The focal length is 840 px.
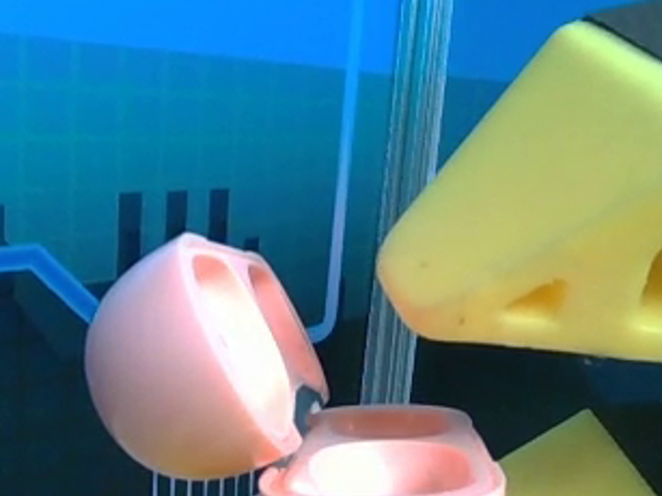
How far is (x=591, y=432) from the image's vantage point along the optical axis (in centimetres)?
15.0

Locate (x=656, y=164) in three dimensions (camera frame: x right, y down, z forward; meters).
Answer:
(0.028, -0.007, 0.072)

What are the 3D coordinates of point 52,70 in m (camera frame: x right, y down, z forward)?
(-0.187, -0.120, 0.576)

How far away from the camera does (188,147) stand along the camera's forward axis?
67.0 centimetres

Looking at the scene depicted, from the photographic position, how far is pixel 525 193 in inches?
3.20

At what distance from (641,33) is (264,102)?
642 mm

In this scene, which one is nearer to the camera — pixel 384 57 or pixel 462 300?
pixel 462 300

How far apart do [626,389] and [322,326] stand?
290mm

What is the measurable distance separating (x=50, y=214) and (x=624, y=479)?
0.519 m

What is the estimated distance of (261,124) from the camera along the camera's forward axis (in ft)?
2.362

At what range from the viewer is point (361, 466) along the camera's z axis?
79 millimetres

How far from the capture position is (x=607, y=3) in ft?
2.331

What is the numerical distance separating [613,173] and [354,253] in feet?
2.511

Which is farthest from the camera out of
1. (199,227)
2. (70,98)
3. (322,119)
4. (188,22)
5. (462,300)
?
(322,119)

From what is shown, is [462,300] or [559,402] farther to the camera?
[559,402]

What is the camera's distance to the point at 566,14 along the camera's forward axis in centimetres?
73.6

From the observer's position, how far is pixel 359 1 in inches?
30.58

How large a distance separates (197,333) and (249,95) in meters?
0.646

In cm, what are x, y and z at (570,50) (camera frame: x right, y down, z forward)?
(2.5, -2.1, 8.8)

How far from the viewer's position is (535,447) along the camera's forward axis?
14.5cm

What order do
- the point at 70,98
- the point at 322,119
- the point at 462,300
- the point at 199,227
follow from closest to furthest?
the point at 462,300 < the point at 70,98 < the point at 199,227 < the point at 322,119

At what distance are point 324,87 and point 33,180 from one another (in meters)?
0.288

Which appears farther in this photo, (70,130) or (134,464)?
(134,464)
